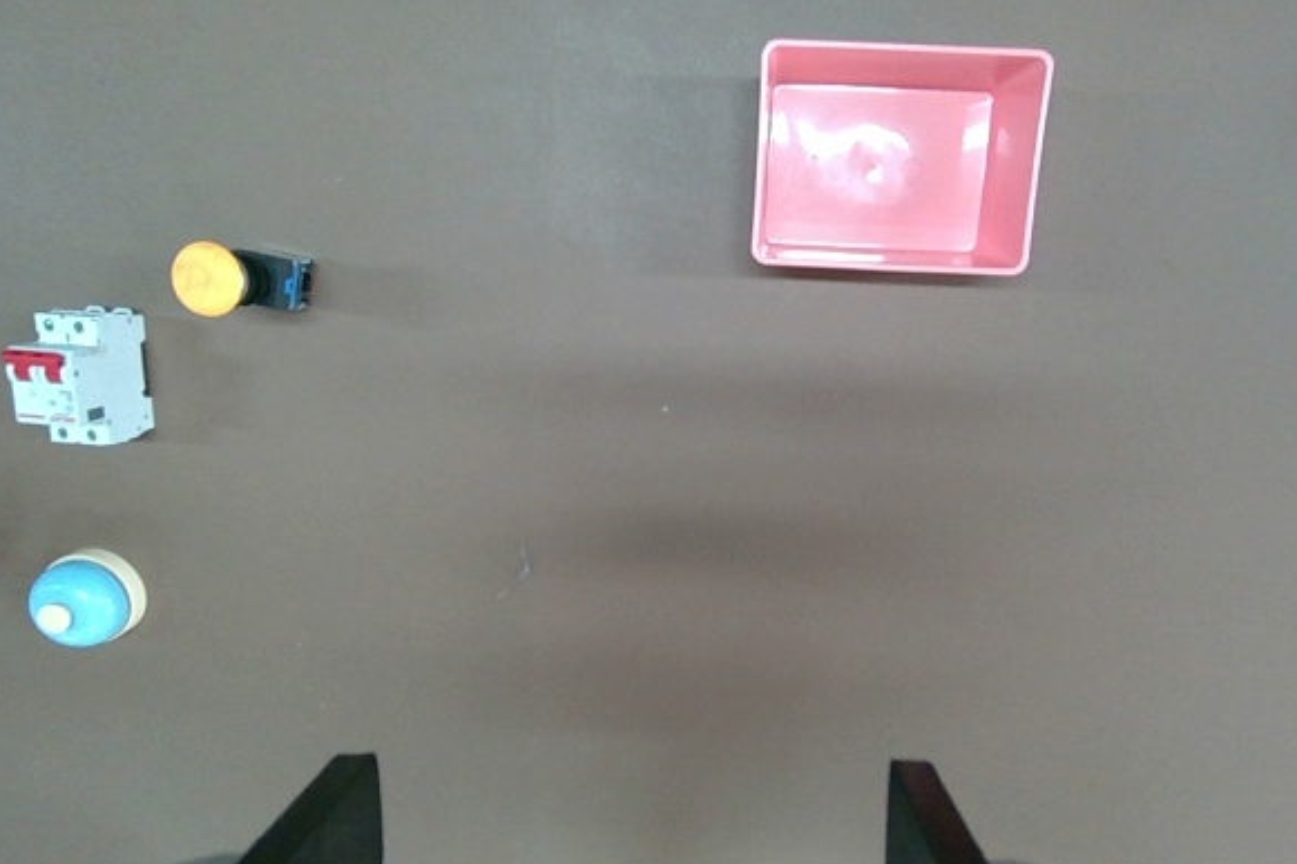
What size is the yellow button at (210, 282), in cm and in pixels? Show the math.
True span ≈ 4.0 cm
Opposite edges: (180, 252), (236, 307)
Span in the image = √((236 − 180)² + (307 − 252)²) = 78 px
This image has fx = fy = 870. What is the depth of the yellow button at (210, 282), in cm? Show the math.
Distance = focal length × true span ÷ span in the image = 870 × 4.0 ÷ 78 = 44.6 cm
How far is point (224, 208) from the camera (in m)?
0.52
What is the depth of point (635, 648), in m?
0.59
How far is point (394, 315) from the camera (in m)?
0.54
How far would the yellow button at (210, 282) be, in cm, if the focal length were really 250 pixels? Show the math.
Distance = focal length × true span ÷ span in the image = 250 × 4.0 ÷ 78 = 12.8 cm
